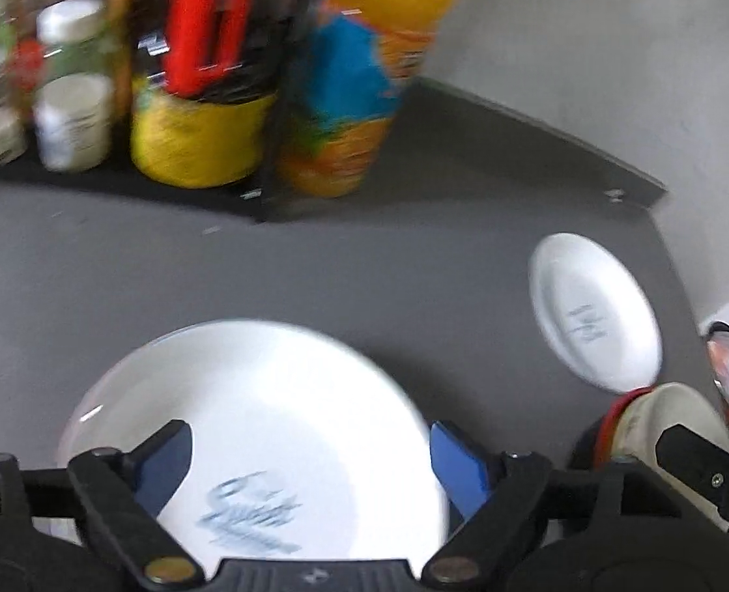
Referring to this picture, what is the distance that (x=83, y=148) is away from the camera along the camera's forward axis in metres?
0.305

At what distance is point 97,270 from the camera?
0.974ft

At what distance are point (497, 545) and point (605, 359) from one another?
1.379ft

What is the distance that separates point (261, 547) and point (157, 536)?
0.675 ft

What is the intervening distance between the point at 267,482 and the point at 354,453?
5.6cm

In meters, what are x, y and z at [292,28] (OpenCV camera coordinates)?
(-0.038, -0.156, 0.247)

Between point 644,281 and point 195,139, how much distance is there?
21.26 inches

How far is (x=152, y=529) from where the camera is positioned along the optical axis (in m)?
0.065

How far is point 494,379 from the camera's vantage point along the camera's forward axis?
37.2 cm

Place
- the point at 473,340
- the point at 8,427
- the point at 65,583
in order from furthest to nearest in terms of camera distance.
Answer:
the point at 473,340 → the point at 8,427 → the point at 65,583

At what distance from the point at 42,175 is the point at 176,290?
0.147 meters

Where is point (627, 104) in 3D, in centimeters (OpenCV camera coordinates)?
(34.4, -24.6, 52.3)

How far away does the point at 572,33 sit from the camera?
0.444 meters

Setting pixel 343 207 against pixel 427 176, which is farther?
pixel 427 176

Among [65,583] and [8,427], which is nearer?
[65,583]

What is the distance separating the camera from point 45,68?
260mm

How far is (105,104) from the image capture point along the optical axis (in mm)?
298

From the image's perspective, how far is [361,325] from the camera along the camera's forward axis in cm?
35.3

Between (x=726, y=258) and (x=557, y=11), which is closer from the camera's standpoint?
(x=557, y=11)

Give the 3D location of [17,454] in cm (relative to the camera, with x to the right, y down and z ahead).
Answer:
(-19.9, 9.2, 21.6)

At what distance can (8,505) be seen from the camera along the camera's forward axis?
0.203ft

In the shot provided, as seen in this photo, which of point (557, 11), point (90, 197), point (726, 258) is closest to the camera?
point (90, 197)

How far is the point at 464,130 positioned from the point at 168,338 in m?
0.430
